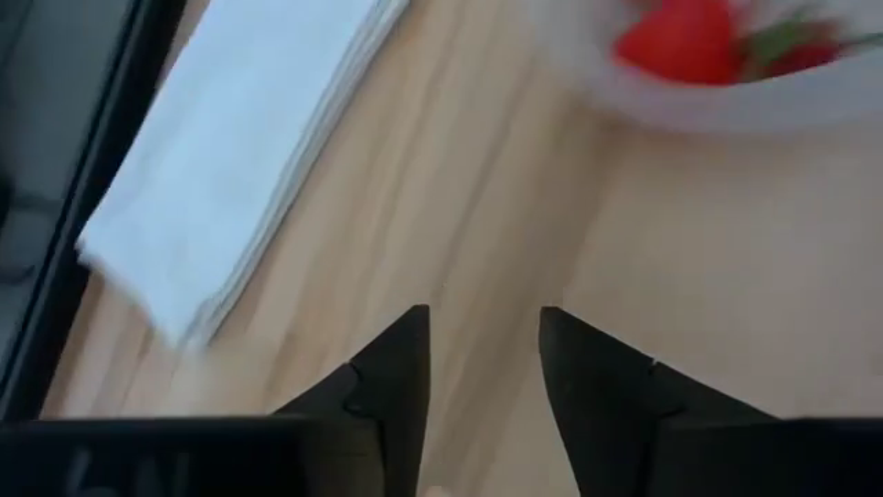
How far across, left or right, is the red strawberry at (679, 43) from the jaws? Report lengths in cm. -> That's 6.9 centimetres right.
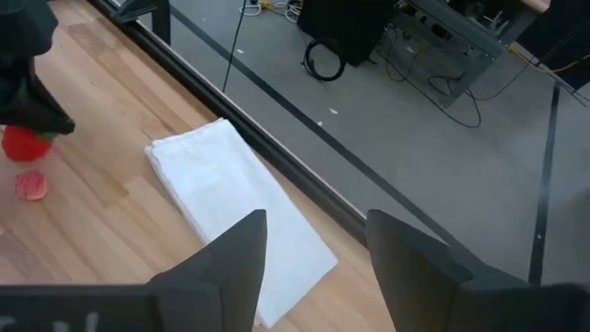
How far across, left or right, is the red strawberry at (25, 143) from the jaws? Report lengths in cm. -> That's 26.5 centimetres left.
